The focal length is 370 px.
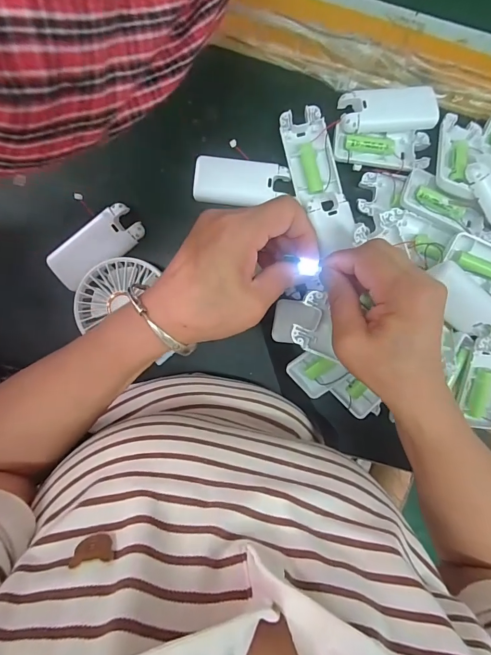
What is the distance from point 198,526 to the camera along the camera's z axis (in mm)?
195

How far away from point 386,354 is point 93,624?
7.31 inches

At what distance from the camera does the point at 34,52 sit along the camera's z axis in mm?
111

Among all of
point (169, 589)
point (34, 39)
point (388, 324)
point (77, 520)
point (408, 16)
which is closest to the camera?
point (34, 39)

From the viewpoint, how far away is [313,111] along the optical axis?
34.5 centimetres

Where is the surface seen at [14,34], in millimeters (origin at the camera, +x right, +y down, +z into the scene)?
(-73, -93, 106)

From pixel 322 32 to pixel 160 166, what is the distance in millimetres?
201

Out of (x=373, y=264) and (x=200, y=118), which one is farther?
(x=200, y=118)

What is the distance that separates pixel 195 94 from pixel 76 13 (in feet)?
0.861

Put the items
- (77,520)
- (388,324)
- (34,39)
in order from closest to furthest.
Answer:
1. (34,39)
2. (77,520)
3. (388,324)

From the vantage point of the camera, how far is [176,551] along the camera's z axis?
0.601 ft

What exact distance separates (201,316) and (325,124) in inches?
10.17

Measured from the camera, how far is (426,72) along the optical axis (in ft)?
1.129

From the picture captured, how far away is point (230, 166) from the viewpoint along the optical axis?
34.3 cm

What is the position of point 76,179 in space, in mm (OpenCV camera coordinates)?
(-165, -145, 341)

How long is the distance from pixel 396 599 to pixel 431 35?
44.2 centimetres

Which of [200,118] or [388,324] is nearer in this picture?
[388,324]

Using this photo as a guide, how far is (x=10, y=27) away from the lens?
10.4 centimetres

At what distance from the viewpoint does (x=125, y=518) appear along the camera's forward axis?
0.191m

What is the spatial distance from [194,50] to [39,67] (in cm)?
11.1

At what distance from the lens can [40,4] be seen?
0.343 feet

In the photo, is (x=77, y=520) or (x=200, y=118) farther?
(x=200, y=118)

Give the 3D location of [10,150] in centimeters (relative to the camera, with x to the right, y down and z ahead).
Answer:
(-8.7, -6.6, 12.8)
